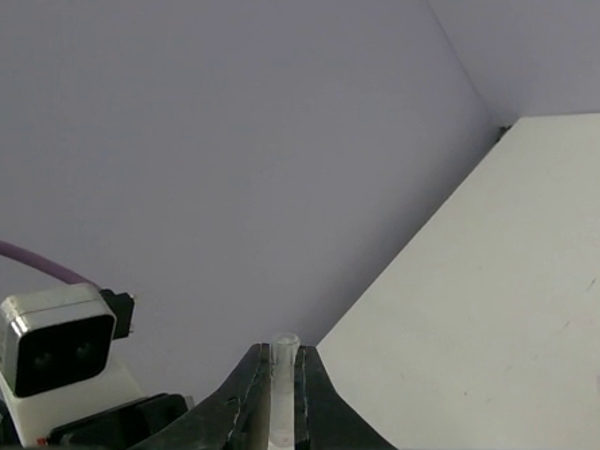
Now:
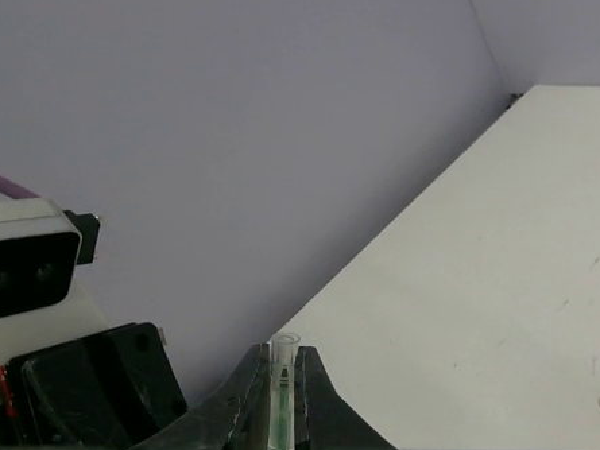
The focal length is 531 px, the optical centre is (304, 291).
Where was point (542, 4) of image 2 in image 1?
[519, 43]
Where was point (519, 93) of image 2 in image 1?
[507, 126]
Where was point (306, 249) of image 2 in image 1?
[314, 291]
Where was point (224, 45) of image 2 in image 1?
[222, 106]
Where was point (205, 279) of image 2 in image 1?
[219, 327]
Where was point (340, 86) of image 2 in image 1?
[334, 134]
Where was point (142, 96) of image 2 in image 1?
[148, 159]
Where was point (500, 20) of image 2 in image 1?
[482, 60]
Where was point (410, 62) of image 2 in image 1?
[399, 106]
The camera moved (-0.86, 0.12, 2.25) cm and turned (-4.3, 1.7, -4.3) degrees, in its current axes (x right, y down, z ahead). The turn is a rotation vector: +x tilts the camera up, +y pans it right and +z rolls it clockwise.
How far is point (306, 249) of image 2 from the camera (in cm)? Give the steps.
In image 1: (314, 291)
Lens distortion: small
Without the rotation = (314, 291) rotated by (4.3, -1.7, 4.3) degrees = (300, 251)
Parallax in x = 300 − 306 = -6 px, too small to triangulate
Estimated depth ≈ 76.8 cm
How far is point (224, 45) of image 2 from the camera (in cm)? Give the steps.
In image 1: (222, 106)
Lens distortion: small
Without the rotation = (222, 106) rotated by (4.3, -1.7, 4.3) degrees = (219, 53)
Parallax in y = 53 − 45 = 8 px, too small to triangulate
Estimated depth ≈ 63.0 cm
